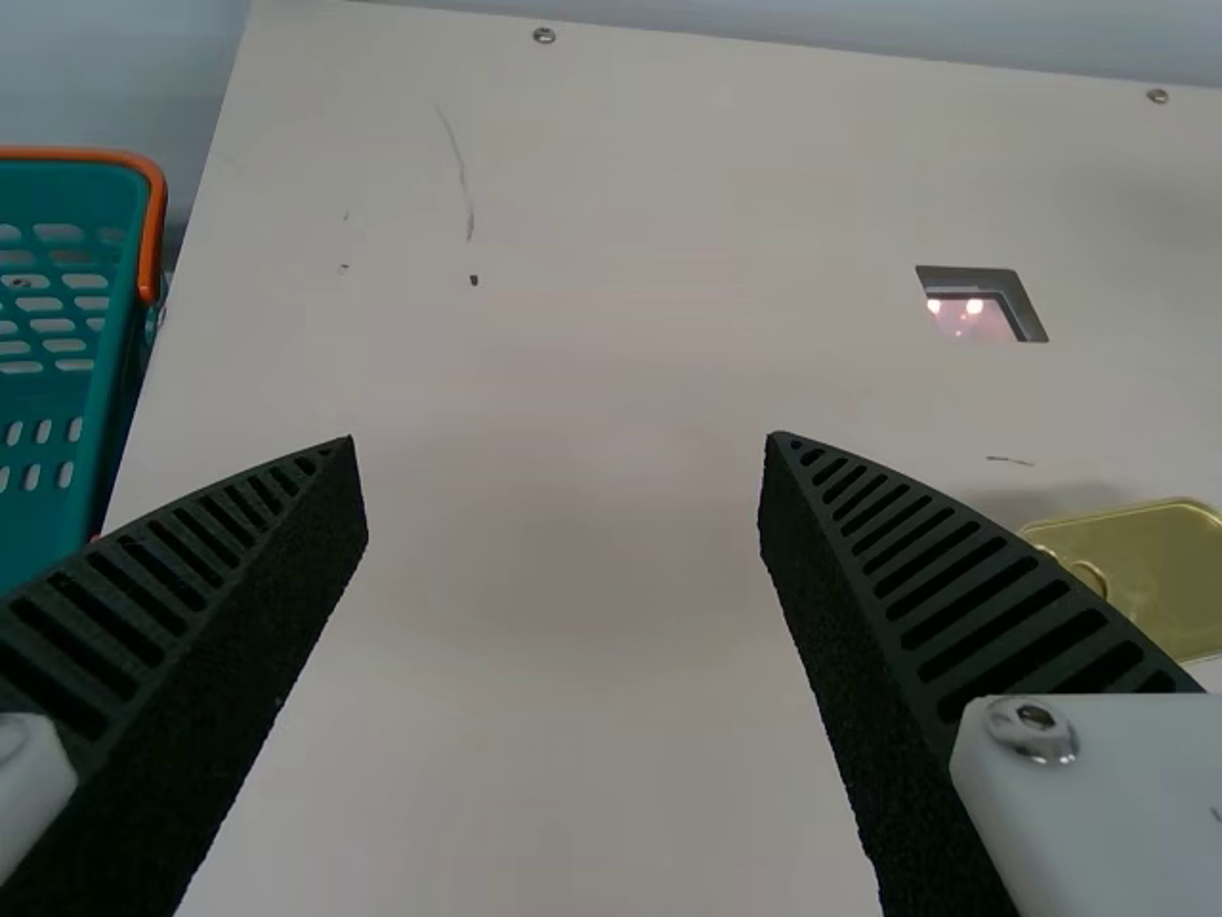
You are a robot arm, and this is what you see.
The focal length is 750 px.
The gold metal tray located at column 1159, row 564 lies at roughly 26 cm from the camera.
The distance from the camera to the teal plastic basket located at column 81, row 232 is 44 cm.
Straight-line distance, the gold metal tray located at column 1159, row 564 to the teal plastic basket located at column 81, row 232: 57 cm.
